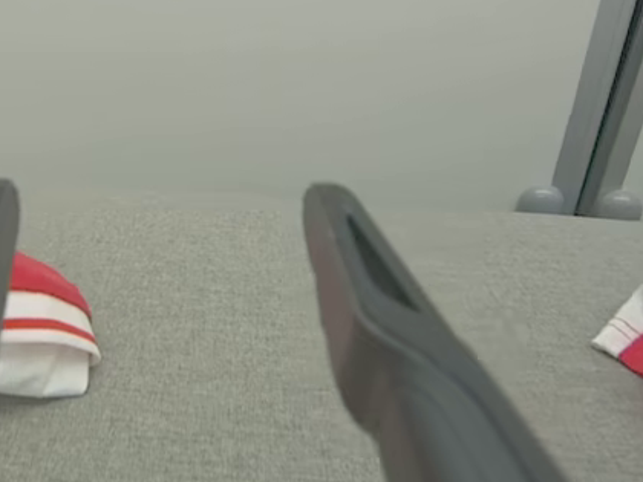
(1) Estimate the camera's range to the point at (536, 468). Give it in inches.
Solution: 2.8 in
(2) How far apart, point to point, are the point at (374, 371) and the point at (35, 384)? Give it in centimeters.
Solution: 20.7 cm
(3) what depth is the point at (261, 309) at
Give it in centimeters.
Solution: 32.6 cm
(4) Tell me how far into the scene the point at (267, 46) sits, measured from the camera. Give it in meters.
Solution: 0.655 m
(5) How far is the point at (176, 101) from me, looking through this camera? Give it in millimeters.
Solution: 678 mm
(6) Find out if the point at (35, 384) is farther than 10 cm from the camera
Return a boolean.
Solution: True
